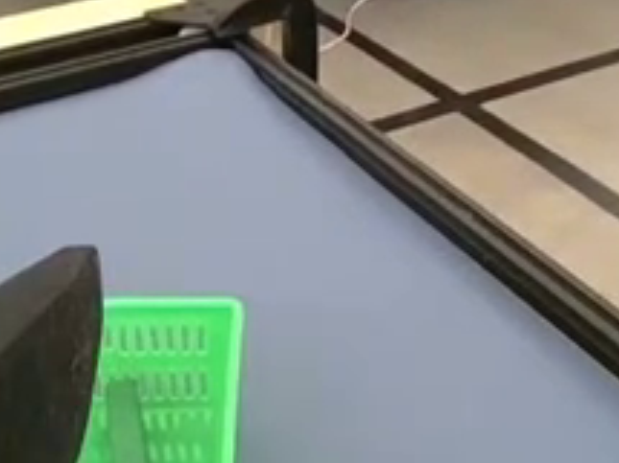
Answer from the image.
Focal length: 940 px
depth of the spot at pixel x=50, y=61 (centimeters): 72
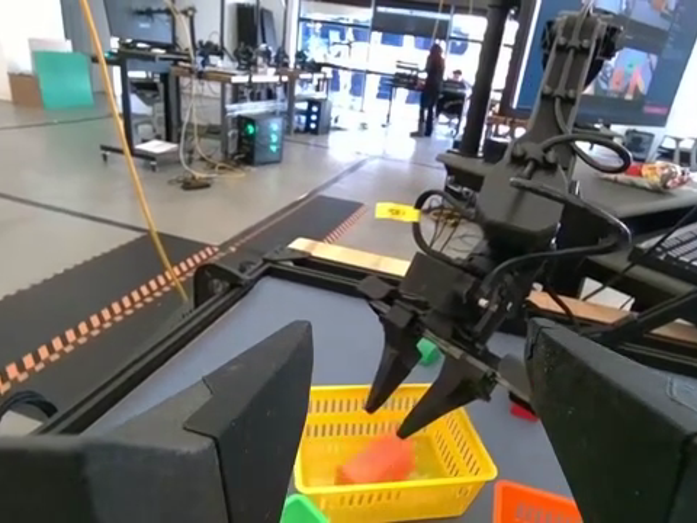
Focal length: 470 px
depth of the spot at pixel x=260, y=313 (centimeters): 64
